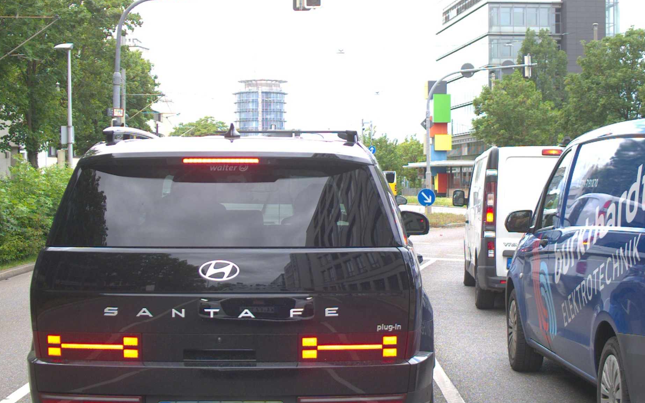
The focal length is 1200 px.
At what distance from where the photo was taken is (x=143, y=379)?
194 inches

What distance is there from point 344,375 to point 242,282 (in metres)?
0.58

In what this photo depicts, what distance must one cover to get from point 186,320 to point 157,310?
137 mm

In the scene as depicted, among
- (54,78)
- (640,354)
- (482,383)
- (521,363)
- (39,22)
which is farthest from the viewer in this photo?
(54,78)

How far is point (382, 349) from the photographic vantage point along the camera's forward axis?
5056 mm

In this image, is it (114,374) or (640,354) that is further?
(640,354)

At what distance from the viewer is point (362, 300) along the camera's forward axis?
4944 millimetres

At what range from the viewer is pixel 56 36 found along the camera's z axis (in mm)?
46233

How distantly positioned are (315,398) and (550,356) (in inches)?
165

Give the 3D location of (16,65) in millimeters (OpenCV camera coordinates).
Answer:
(-11255, -4965, 43985)

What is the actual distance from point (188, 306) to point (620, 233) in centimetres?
277

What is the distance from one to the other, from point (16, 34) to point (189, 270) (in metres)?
39.1

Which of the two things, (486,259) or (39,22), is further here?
(39,22)

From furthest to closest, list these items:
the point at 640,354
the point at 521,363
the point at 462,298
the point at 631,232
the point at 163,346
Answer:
the point at 462,298, the point at 521,363, the point at 631,232, the point at 640,354, the point at 163,346

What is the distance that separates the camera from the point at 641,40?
65137 millimetres

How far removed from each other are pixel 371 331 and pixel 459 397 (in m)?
3.69

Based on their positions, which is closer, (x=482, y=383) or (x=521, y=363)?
(x=482, y=383)

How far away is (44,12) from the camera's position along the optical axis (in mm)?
43906

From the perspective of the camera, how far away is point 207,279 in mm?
4794

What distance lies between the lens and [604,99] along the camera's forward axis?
65018mm

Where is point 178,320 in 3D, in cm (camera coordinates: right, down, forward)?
(-60, 49, 495)

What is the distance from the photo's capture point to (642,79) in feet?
210

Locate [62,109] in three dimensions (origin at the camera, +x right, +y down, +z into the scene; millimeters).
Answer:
(-11011, -3881, 50618)
